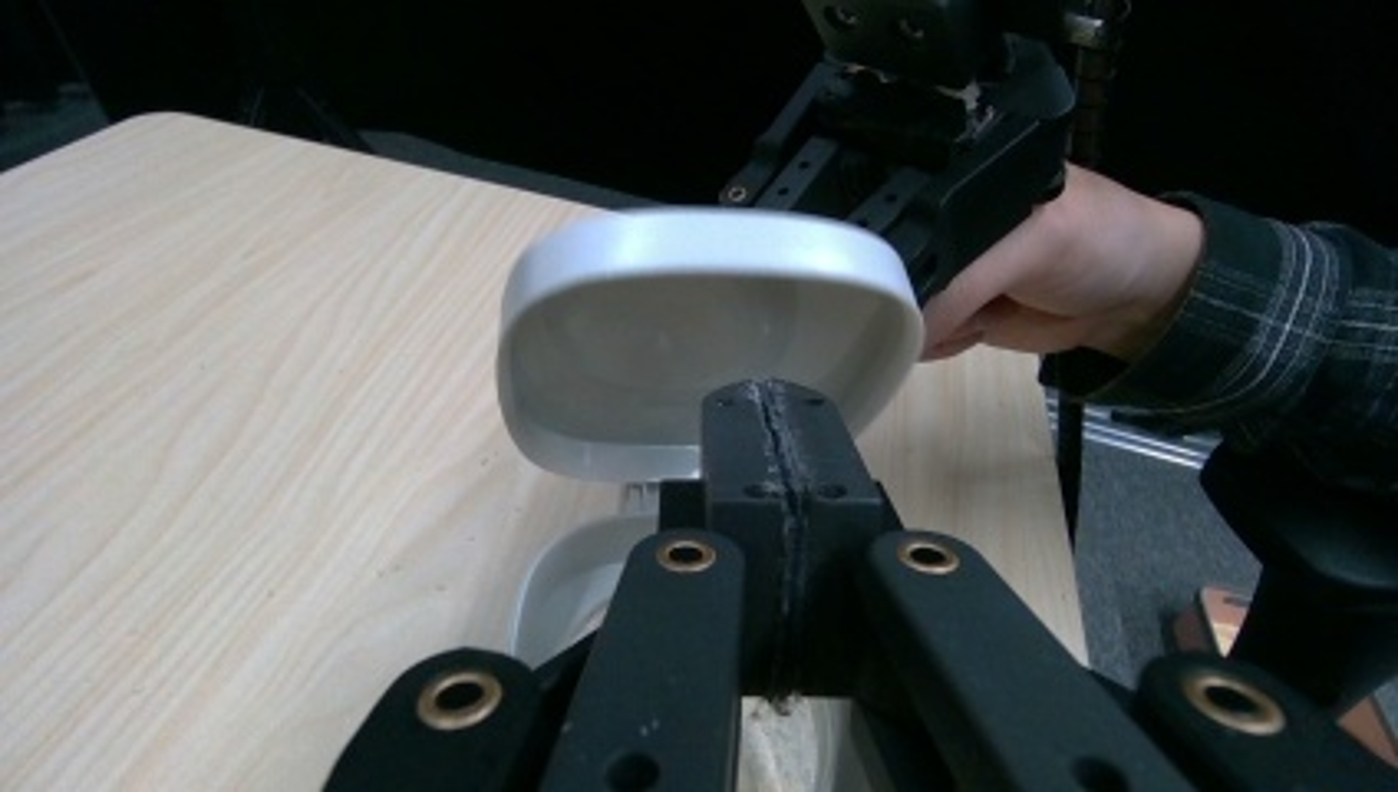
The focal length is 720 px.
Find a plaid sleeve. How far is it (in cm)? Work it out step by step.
Pixel: (1267, 367)
Edges: (1221, 430), (1283, 225)
Size in the image = sqrt((1283 - 1221)**2 + (430 - 225)**2) = 214 px
Real size ~ 7.8 cm
Depth = focal length * real size / size in the image = 720 * 7.8 / 214 = 26.2 cm
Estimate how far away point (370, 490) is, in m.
0.282
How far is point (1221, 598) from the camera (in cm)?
100.0
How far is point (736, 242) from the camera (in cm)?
13.4
